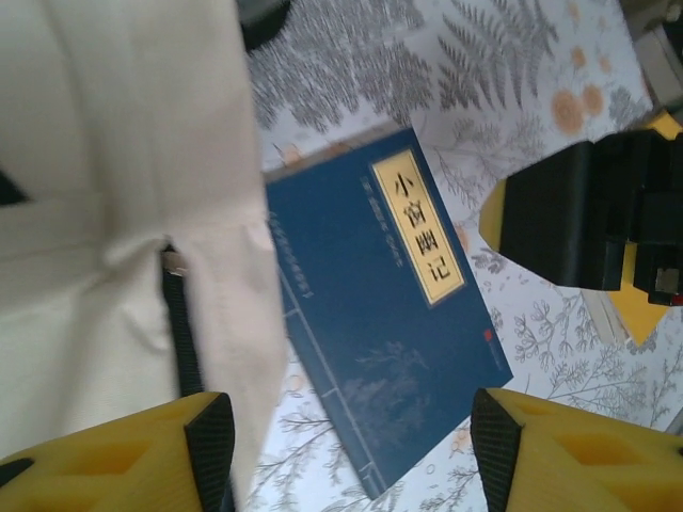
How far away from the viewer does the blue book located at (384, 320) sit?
Roughly 0.242 meters.
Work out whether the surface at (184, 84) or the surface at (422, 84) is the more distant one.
The surface at (422, 84).
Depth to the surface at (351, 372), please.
Roughly 0.231 meters.
